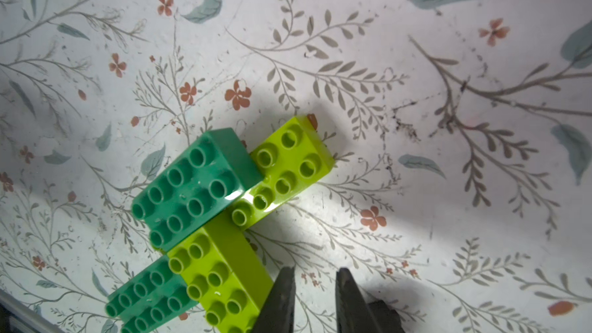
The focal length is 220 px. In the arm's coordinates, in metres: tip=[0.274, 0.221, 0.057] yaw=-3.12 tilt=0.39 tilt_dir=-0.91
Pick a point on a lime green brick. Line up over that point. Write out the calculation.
Lime green brick: at (217, 263)
Going straight down, the gripper lands at: (333, 232)
Gap right in the picture ≈ -0.052 m
Gap up in the picture ≈ -0.003 m
Picture right, in the arm's axes = (cos(yaw), sin(yaw)) = (cos(-3.12), sin(-3.12)) = (-1.000, -0.022)
Picture up, in the arm's axes = (-sin(yaw), cos(yaw)) = (0.022, -1.000)
Move = gap right · picture right + gap up · picture up = -0.052 · (-1.000, -0.022) + (-0.003) · (0.022, -1.000) = (0.052, 0.004) m
Goal = tip + move = (0.274, 0.221) + (0.052, 0.004) = (0.326, 0.225) m
Distance to move = √(0.052² + 0.004²) = 0.052 m
Lined up before moving (within 0.02 m)? 0.052 ≥ 0.02, so no
